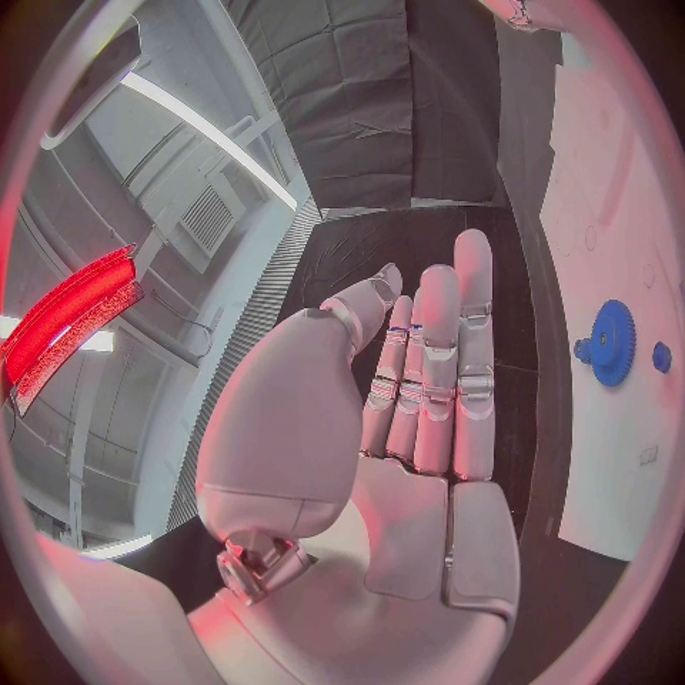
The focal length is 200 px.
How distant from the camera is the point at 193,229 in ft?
4.16

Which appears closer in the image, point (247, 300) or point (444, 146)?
point (444, 146)

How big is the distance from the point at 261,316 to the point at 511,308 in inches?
55.95

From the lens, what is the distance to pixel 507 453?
1.706ft

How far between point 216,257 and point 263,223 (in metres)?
0.55

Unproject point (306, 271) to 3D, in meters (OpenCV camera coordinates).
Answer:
(-0.247, -0.367, 1.165)

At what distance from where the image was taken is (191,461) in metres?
0.97

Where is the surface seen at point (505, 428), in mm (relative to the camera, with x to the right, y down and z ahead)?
(596, 251, 548)

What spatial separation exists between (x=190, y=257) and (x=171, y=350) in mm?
696

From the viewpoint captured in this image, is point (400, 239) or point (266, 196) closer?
point (400, 239)

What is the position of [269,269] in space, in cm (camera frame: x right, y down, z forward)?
(-60.8, -48.3, 142.3)

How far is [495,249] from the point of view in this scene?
29.16 inches

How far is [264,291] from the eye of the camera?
133.6 centimetres

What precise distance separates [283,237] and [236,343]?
827 millimetres

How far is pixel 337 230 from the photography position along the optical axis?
1.20 m

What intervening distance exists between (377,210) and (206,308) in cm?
156.7

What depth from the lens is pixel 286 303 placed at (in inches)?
44.72

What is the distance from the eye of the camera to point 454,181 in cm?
81.2

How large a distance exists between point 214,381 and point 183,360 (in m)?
0.36

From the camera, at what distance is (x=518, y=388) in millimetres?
561

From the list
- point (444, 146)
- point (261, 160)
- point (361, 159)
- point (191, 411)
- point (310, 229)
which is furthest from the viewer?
point (261, 160)

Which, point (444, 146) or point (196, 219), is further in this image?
point (196, 219)

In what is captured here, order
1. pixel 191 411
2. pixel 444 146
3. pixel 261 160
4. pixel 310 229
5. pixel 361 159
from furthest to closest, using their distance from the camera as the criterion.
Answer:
pixel 261 160 → pixel 310 229 → pixel 191 411 → pixel 361 159 → pixel 444 146
